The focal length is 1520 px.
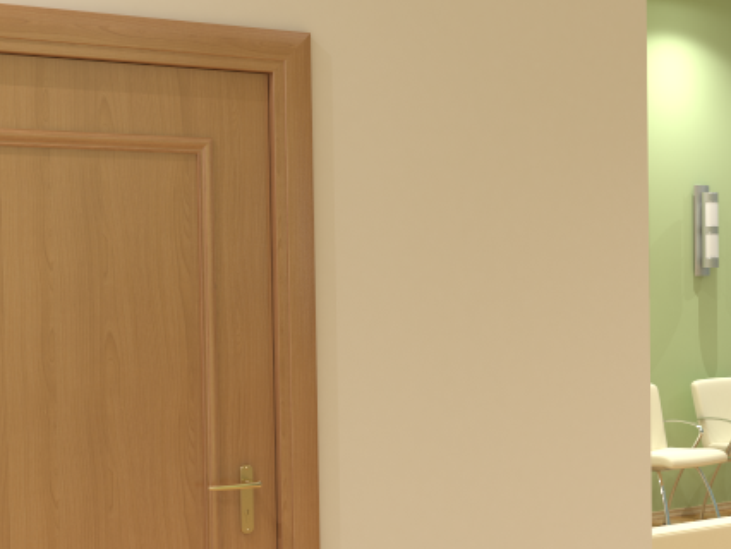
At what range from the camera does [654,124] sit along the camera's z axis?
9.46m

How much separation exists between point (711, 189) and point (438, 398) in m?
6.36

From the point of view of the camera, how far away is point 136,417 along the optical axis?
3366 millimetres

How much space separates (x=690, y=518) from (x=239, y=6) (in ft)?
22.0

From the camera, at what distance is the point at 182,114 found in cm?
343

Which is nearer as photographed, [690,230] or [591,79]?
[591,79]

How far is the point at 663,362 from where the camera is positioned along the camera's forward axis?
949cm

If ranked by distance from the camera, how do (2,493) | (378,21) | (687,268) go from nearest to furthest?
(2,493) → (378,21) → (687,268)

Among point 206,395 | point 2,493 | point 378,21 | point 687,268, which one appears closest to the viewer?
point 2,493

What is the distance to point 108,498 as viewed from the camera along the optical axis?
333cm

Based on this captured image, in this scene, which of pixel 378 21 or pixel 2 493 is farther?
pixel 378 21

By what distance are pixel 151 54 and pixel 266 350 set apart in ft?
2.31

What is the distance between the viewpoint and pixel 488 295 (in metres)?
3.83

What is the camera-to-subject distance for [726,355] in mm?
9767

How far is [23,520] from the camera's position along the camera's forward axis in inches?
128

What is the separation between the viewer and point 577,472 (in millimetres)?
3966

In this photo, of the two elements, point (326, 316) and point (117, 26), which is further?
point (326, 316)

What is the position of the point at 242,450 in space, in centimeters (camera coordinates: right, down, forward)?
(-28, 40, 349)

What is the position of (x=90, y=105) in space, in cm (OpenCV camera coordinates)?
(-58, -36, 332)

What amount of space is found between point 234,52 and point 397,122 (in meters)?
0.45

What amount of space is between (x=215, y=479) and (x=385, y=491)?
1.46 feet

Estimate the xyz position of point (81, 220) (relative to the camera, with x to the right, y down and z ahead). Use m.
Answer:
(-0.59, -0.11, 3.31)

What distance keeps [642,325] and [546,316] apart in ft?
1.08
